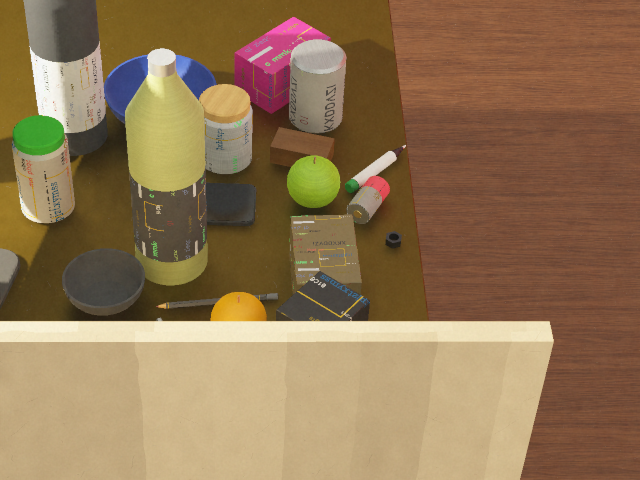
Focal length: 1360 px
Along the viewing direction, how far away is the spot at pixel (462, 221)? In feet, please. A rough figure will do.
10

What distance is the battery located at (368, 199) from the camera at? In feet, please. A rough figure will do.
6

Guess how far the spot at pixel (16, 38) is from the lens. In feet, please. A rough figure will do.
7

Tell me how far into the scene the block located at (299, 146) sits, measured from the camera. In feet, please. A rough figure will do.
6

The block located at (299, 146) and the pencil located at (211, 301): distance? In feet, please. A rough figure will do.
1

